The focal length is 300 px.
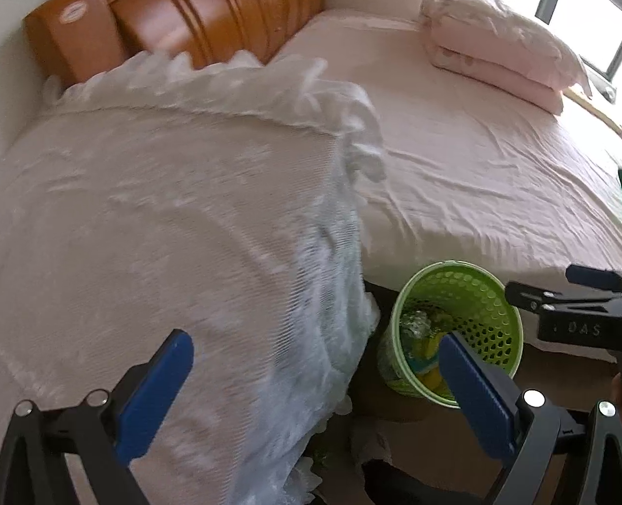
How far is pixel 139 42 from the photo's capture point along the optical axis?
1.315 ft

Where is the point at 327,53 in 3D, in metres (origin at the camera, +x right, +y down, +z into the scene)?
(0.057, -0.724, 0.937)

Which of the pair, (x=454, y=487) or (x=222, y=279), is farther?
(x=454, y=487)

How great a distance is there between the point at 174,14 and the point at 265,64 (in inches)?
18.56

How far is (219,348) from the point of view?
162mm

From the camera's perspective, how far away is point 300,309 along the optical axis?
0.642ft

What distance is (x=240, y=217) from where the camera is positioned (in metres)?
0.203

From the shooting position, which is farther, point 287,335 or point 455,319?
point 455,319

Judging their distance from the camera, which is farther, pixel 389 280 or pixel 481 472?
pixel 481 472

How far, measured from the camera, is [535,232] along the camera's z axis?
1.920 ft

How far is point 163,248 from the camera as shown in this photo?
19.2cm

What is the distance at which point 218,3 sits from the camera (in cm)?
54.4

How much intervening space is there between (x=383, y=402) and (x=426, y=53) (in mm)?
1286

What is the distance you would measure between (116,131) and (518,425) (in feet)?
1.235

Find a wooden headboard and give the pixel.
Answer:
(202, 3)

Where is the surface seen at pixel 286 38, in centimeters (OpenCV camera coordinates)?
(-9.8, -82.2, 95.2)

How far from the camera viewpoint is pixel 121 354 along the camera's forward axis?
15.7 cm

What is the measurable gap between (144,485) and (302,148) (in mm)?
265

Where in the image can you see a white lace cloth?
(163, 239)
